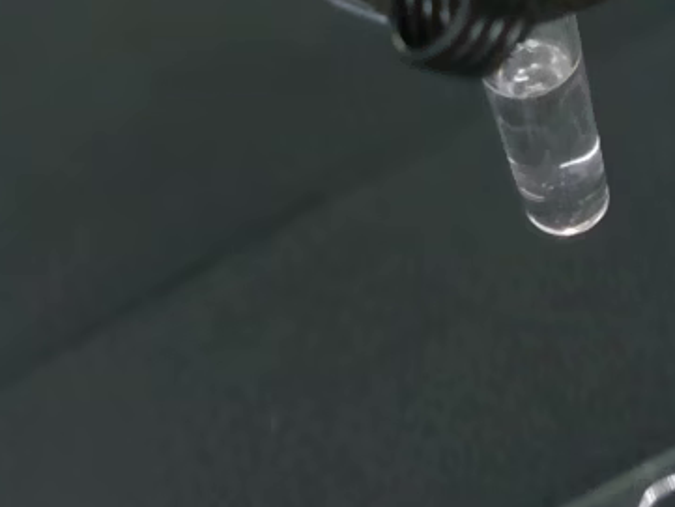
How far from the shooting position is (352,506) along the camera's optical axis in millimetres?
365

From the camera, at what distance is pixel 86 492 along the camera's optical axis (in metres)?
0.412

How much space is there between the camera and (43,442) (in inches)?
17.12

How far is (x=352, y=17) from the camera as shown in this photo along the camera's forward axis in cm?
51.0

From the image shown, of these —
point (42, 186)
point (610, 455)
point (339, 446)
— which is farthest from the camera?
point (42, 186)

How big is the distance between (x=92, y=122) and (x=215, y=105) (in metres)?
0.071

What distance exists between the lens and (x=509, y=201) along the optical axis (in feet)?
1.350

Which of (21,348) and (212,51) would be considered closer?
(21,348)

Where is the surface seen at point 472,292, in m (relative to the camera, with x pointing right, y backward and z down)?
(0.046, -0.395, 0.013)

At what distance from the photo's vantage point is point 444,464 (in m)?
0.361

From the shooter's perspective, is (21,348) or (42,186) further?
(42,186)

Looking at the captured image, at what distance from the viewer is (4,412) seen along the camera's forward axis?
0.453 meters

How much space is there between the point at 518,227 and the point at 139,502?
164 mm

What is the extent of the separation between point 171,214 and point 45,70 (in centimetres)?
15.6

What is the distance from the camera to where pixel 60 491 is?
417mm

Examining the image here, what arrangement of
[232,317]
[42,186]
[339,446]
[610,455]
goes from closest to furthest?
[610,455], [339,446], [232,317], [42,186]

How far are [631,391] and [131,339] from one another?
195 mm

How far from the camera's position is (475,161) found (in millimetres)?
430

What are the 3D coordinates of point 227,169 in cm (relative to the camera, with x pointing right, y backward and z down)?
(-4.7, -48.4, -3.6)

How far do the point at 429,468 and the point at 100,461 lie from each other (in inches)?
5.07

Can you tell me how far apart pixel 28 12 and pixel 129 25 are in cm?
8.4

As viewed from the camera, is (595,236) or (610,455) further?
(595,236)

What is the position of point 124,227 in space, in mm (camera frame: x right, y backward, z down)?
(-92, -489, -11)
